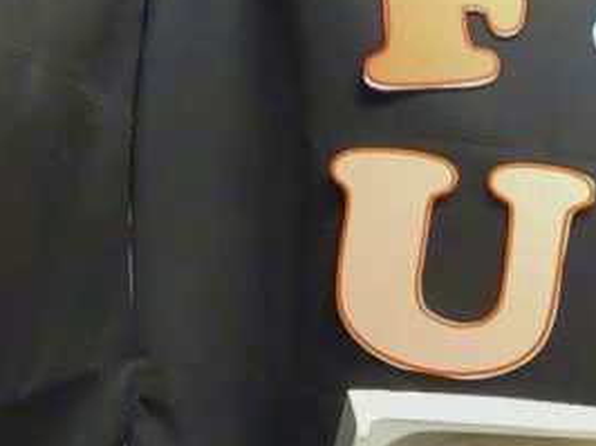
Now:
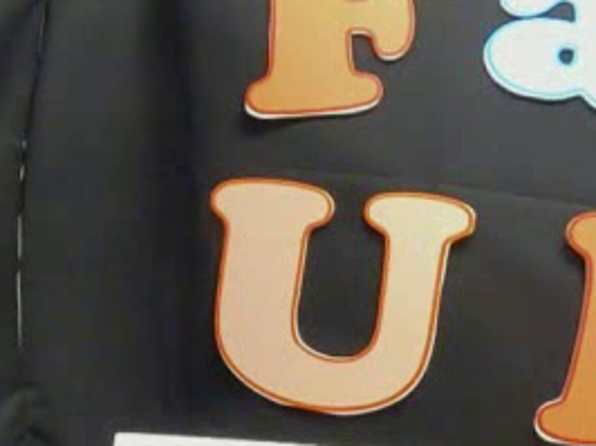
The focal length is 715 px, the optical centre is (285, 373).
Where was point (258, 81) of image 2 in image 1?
[376, 54]
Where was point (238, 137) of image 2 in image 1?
[355, 108]
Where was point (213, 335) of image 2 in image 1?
[335, 301]
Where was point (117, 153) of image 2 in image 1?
[231, 123]
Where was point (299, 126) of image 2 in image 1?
[418, 98]
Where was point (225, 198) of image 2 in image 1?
[344, 167]
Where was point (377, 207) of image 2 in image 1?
[501, 177]
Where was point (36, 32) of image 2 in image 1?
[140, 2]
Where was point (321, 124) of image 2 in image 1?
[440, 96]
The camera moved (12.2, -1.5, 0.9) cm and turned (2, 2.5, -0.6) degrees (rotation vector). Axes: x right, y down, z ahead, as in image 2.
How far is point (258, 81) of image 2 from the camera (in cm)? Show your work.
Same point in image 1: (376, 54)
Lens distortion: too large to triangulate
Depth: about 88.2 cm
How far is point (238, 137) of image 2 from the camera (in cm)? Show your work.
Same point in image 1: (355, 108)
Lens distortion: too large to triangulate
Depth: about 89.8 cm
